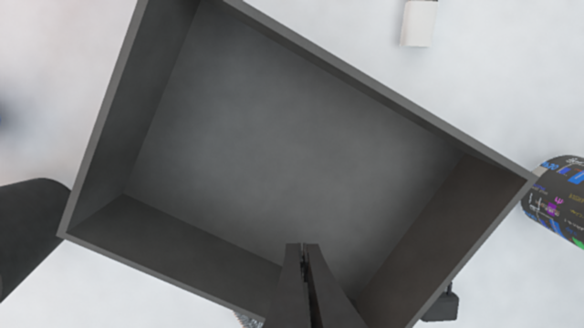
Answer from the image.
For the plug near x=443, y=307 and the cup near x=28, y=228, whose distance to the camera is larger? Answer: plug
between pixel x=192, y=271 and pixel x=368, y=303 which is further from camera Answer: pixel x=368, y=303
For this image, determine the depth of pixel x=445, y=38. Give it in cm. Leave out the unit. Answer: 22.3
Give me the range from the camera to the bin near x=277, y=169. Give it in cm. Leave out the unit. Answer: 25.1
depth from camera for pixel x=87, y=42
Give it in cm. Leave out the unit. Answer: 22.4
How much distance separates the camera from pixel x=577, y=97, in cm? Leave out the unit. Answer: 23.7
